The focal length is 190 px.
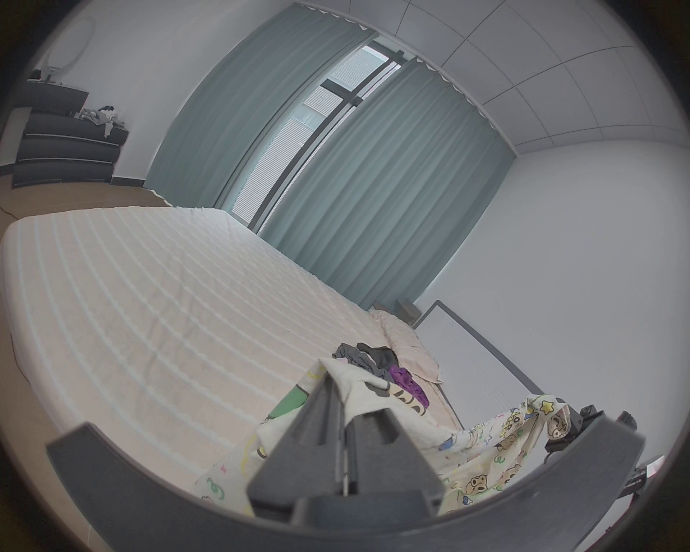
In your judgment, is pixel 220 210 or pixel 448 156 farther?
pixel 448 156

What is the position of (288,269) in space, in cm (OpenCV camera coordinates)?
(-36.8, -4.0, 120.5)

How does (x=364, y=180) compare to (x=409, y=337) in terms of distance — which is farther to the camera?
(x=364, y=180)

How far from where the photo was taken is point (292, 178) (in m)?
1.570

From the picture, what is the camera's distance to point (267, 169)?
5.059ft

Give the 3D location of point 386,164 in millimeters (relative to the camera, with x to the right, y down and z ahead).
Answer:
(390, -1013, 1519)

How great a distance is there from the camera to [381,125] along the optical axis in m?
1.408

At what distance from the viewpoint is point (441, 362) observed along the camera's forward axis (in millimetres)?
1159

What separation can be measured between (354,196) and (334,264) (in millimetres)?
649

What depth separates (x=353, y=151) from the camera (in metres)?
1.467

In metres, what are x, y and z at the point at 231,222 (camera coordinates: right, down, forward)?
(-0.828, -0.394, 1.218)

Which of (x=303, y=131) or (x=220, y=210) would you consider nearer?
(x=220, y=210)

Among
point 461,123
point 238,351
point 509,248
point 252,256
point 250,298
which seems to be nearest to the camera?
point 238,351

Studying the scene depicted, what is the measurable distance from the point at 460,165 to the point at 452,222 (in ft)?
2.019

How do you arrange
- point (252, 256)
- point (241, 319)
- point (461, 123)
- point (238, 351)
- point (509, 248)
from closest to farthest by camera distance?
point (238, 351)
point (241, 319)
point (252, 256)
point (509, 248)
point (461, 123)

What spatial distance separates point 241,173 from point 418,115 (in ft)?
5.803

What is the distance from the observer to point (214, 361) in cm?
37.3

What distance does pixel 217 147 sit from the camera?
53.37 inches

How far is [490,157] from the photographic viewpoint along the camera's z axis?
1.511 metres

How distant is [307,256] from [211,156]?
140.0 centimetres

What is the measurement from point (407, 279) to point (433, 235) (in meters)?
0.517

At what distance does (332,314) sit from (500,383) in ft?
3.350

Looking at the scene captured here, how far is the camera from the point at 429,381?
1052 mm
